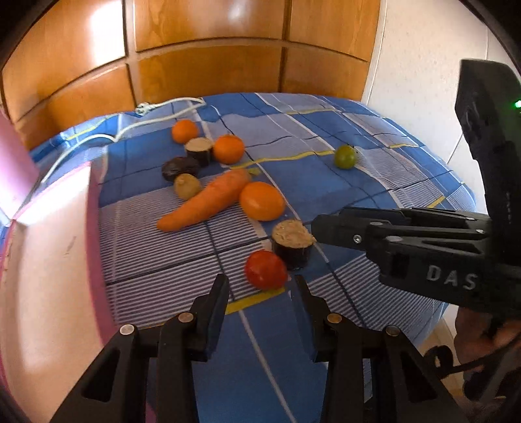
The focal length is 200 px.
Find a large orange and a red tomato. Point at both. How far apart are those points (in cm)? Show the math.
Large orange: pixel (262, 201), depth ≈ 16.4 cm
Red tomato: pixel (265, 269), depth ≈ 12.5 cm
Offset across the image ≈ 4.8 cm
Depth offset = 16.4 - 12.5 = 3.9 cm
Distance = sqrt(offset across the image^2 + depth offset^2) = sqrt(4.8^2 + 3.9^2) = 6.2 cm
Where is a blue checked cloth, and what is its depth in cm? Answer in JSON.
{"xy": [374, 182], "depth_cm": 21.9}
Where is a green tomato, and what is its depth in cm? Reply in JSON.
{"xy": [346, 157], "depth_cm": 22.9}
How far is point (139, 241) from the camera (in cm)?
15.5
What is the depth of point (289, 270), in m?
0.14
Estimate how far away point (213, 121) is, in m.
0.31
